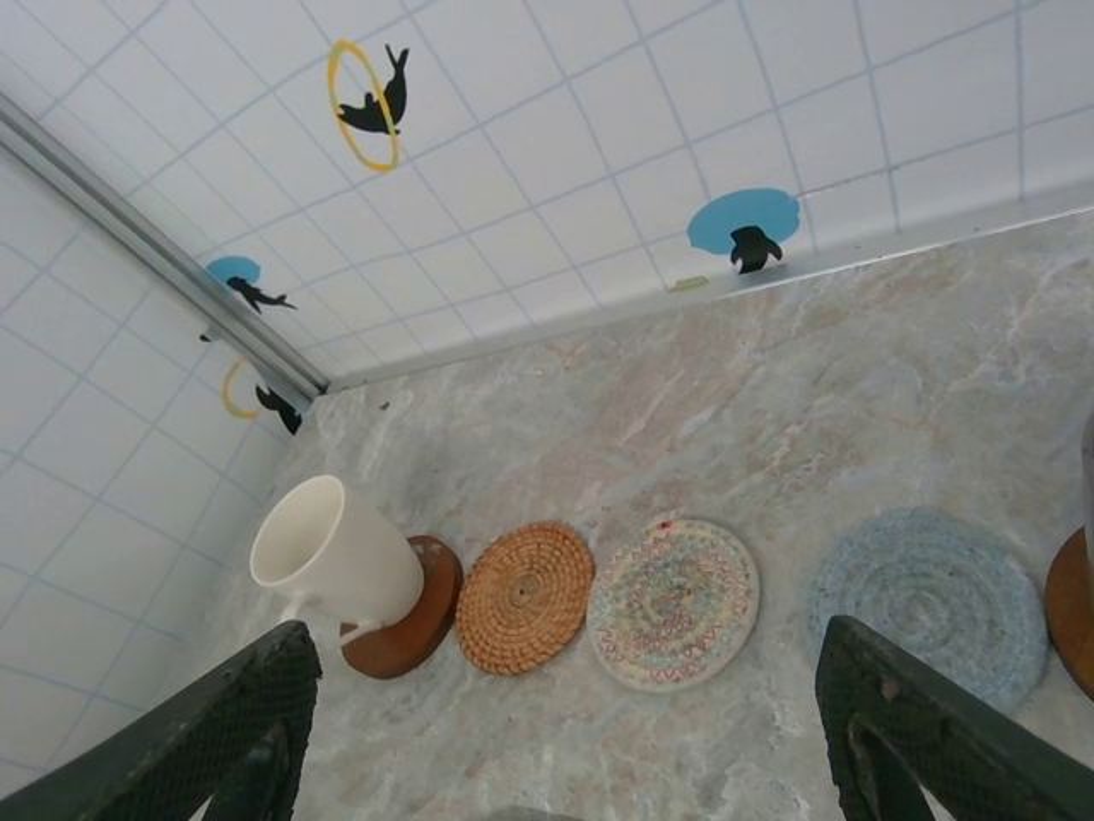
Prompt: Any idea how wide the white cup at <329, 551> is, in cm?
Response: 11.4

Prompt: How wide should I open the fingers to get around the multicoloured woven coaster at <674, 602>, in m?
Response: 0.105

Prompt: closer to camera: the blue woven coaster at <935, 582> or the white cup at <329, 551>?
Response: blue woven coaster

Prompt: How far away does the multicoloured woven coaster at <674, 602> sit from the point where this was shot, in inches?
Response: 15.2

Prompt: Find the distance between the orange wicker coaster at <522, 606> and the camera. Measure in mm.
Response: 445

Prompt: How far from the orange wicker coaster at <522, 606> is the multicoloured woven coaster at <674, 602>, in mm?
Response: 109

